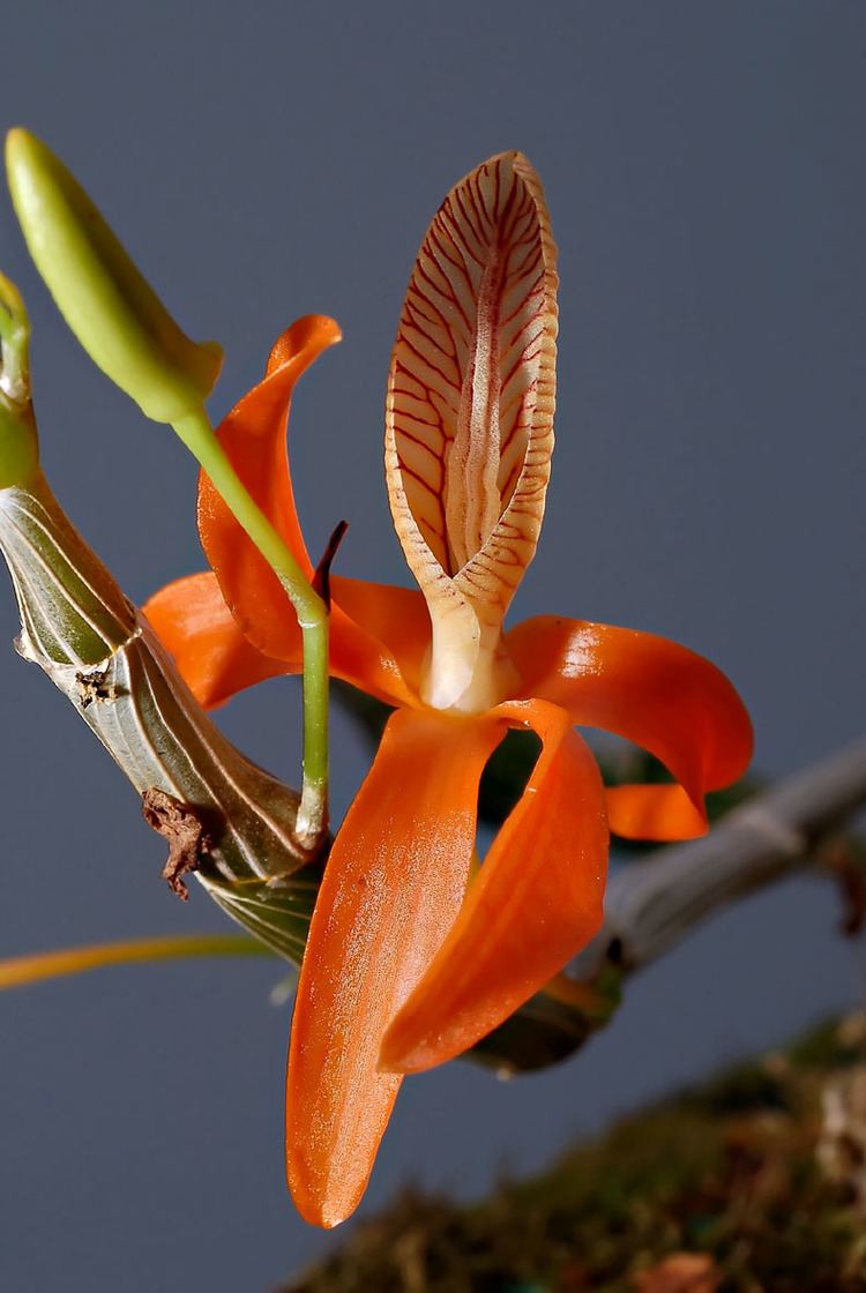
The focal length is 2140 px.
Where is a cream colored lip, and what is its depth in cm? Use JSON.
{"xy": [475, 420], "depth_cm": 9.6}
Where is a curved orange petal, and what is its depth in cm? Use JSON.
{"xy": [375, 947], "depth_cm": 8.7}
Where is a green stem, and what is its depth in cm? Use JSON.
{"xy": [301, 603], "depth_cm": 8.8}
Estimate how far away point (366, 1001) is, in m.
0.086
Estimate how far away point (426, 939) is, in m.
0.087
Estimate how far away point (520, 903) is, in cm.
8.4
